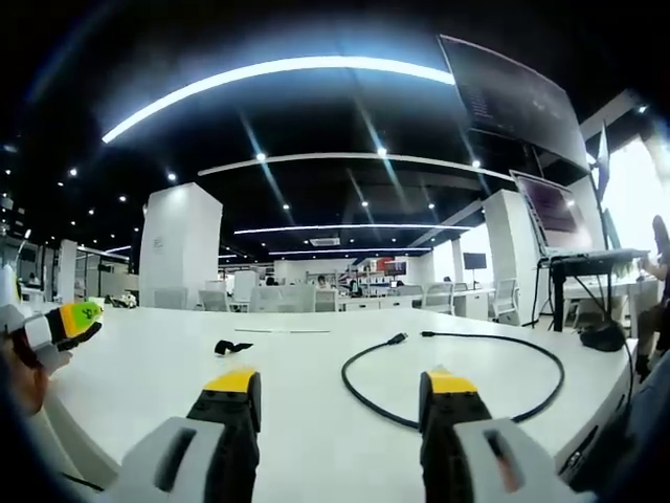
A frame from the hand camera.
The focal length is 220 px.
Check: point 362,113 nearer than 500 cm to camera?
Yes
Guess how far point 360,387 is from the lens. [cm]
23 cm
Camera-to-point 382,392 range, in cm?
21 cm
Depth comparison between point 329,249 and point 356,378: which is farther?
Point 329,249
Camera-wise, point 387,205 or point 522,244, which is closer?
Point 522,244
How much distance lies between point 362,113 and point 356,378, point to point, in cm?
293 cm
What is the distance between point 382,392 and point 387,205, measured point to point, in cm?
508 cm
